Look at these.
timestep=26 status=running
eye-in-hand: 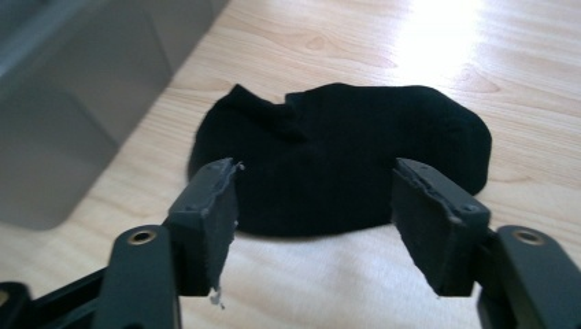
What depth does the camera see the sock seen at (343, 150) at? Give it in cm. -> 16.0cm
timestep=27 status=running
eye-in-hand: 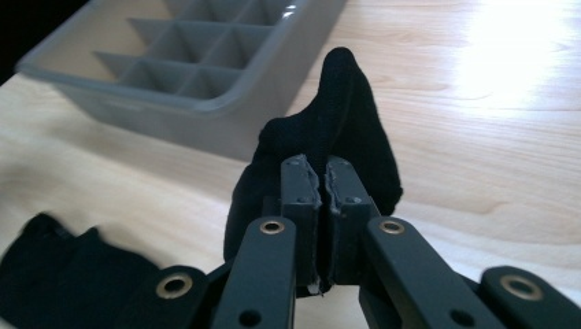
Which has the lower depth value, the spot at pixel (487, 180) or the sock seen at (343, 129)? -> the sock seen at (343, 129)
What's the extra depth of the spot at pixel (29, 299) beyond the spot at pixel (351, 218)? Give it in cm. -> 13.9cm
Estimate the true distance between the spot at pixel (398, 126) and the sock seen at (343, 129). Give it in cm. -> 13.2cm
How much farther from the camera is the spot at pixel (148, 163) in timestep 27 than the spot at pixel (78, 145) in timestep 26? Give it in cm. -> 13.2cm
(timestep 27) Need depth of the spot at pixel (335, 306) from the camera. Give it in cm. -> 17.6cm
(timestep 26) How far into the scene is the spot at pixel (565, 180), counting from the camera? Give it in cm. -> 16.1cm
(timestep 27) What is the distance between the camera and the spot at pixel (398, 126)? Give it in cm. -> 23.2cm
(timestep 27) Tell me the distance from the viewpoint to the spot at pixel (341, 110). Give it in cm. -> 10.7cm
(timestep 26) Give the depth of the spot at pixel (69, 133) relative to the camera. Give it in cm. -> 13.2cm
